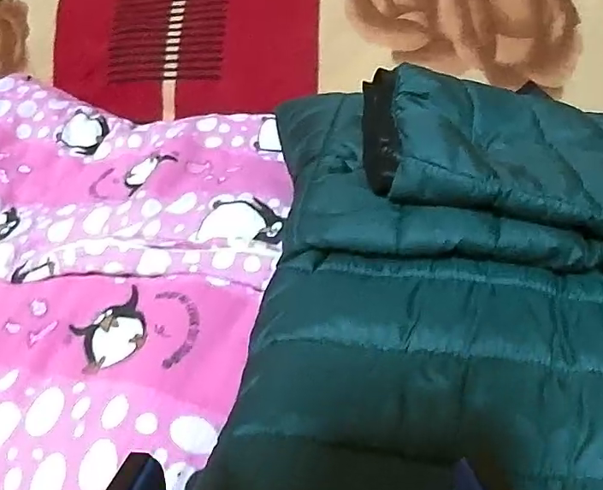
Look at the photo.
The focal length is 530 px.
- Which of these two is further from the camera: the point at [422, 433], the point at [251, 66]?
(A) the point at [251, 66]
(B) the point at [422, 433]
- A
- Is the point at [100, 277] in excess of 16 cm from the lens?
(A) No
(B) Yes
- B
- How far off is the point at [251, 66] from the point at [292, 339]?
(A) 55.3 cm
(B) 17.4 cm
(C) 31.1 cm
- C
- Report the depth value at the point at [292, 339].
(A) 11.1 cm
(B) 20.8 cm
- B
- From this vantage point, how far off is the point at [127, 371]?
(A) 46.8 cm
(B) 21.5 cm
- B
- Estimate the distance from the camera to the point at [103, 31].
(A) 46.6 cm
(B) 21.7 cm
- A
- What's the camera's distance to the point at [513, 109]?
(A) 29.2 cm
(B) 18.6 cm
- A
